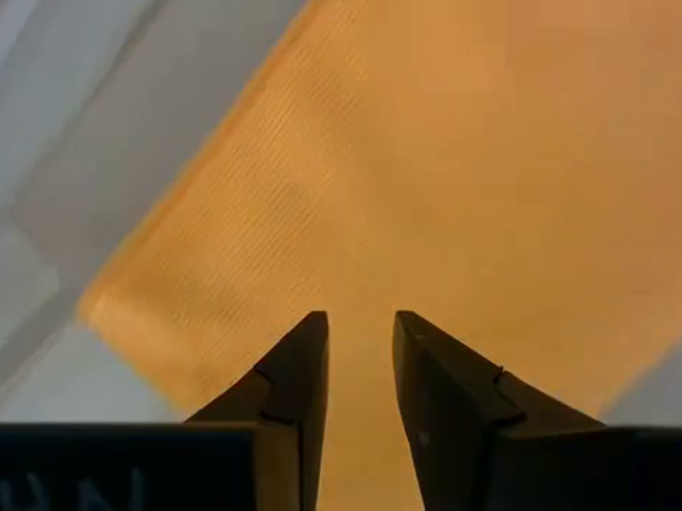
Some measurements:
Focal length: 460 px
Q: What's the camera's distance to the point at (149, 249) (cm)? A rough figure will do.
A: 16 centimeters.
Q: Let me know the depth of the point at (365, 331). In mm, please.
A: I'd estimate 159 millimeters.
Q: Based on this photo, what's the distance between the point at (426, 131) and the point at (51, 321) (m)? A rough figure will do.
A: 0.15 meters or so.
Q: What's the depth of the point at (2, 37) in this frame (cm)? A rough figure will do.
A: 16 centimeters, roughly.
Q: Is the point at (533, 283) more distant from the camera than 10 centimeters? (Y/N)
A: Y
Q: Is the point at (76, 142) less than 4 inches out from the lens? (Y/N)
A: N
